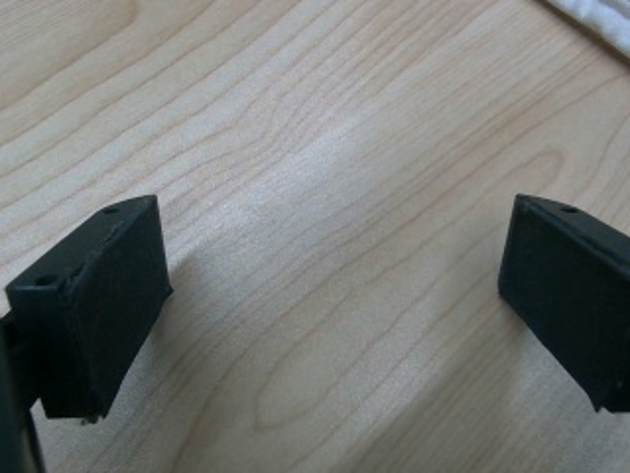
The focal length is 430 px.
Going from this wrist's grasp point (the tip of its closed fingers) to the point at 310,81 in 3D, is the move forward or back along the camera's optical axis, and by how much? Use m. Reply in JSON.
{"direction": "forward", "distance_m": 0.019}

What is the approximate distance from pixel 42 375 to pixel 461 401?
0.080m

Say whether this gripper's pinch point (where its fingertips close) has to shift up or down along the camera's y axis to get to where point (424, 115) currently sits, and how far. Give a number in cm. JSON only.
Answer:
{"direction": "up", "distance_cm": 3.0}

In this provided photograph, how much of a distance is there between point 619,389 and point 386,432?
0.143ft

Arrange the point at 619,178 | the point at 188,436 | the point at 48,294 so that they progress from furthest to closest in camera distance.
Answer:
1. the point at 619,178
2. the point at 188,436
3. the point at 48,294

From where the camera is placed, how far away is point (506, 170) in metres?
0.116

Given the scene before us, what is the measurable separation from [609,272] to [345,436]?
0.190ft

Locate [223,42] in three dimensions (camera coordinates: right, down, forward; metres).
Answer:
(-0.029, -0.060, 0.132)

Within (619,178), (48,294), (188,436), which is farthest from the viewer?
(619,178)

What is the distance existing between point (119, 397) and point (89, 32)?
4.36 inches

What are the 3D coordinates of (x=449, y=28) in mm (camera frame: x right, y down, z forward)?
(43, -67, 137)

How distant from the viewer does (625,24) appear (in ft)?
0.418

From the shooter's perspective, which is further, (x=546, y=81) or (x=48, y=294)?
(x=546, y=81)

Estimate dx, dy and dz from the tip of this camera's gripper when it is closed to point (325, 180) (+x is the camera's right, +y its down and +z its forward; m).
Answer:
(0.000, -0.010, 0.006)

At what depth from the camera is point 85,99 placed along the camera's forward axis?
12.2 centimetres

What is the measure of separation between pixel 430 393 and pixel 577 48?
0.117 metres

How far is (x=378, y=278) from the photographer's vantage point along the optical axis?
0.339 ft

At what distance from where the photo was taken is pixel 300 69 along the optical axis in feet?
0.422

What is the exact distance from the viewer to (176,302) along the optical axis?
100 mm

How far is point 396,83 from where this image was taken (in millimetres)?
127

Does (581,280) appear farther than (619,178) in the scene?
No

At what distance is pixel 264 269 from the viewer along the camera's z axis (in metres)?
0.104

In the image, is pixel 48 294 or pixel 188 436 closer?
pixel 48 294

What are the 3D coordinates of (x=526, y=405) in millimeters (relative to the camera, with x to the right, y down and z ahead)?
(46, 36, 92)

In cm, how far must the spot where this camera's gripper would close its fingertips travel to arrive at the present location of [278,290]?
2.2

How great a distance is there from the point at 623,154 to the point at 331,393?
0.103 metres

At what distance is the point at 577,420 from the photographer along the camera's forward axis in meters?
0.091
